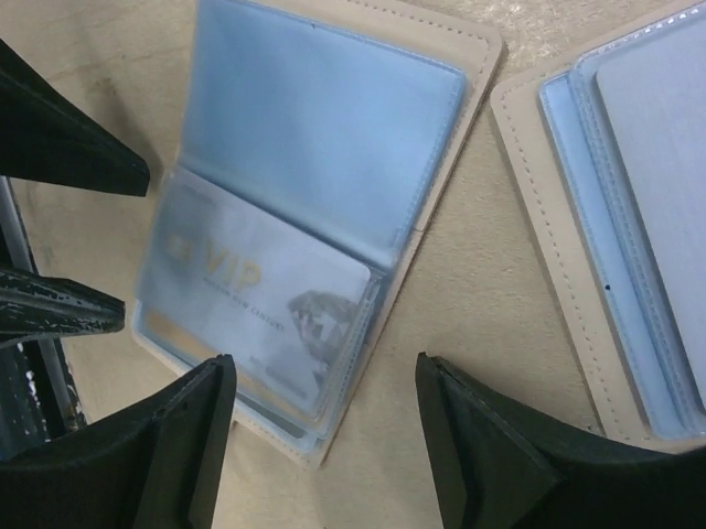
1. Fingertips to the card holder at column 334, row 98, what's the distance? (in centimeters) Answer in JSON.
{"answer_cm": 8.9}
